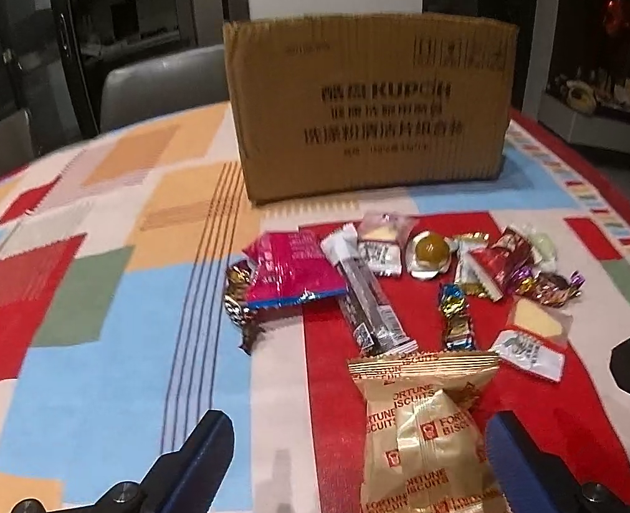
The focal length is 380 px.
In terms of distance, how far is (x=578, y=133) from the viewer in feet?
5.835

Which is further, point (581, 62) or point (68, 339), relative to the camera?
point (581, 62)

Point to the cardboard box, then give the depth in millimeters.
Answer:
(370, 107), 285 millimeters

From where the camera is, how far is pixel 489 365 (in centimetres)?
14.5

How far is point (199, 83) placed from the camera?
2.164 ft

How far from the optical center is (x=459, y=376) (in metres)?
0.141

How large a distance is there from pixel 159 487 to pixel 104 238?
0.316 m

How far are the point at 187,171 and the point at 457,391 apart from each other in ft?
1.233

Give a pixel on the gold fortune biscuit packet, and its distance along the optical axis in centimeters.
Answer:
(426, 450), 12.6 centimeters

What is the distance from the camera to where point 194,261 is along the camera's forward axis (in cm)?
28.1

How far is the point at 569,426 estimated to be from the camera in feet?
0.489

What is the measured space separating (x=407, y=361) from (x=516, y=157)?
0.335 metres

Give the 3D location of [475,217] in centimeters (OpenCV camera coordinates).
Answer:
(13.0, -3.5, 29.4)

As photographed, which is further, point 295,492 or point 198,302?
point 198,302

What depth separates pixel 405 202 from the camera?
31.7cm

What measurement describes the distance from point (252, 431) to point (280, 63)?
0.789 ft

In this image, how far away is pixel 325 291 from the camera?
21.9cm

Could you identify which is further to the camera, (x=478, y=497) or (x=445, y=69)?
(x=445, y=69)

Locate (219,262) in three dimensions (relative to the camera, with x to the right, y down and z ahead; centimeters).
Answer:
(-7.0, 0.3, 27.7)
